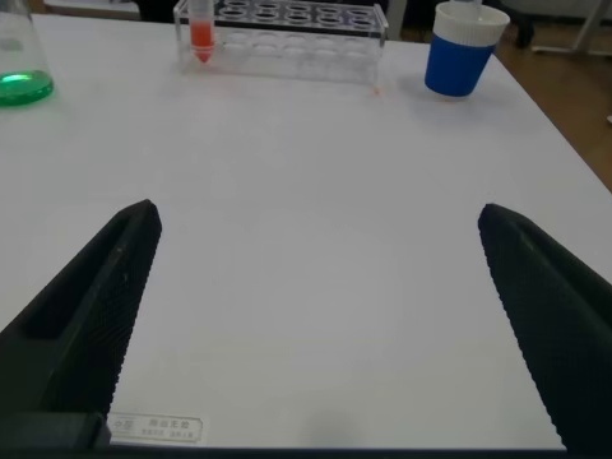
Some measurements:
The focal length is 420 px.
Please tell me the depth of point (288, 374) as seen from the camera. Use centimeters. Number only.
23
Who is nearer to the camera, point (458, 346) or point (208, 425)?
point (208, 425)
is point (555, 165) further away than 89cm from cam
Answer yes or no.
No
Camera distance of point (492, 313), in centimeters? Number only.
28
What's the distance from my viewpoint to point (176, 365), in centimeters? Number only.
23
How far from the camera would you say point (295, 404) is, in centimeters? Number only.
22
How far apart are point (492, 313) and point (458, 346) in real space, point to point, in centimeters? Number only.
4
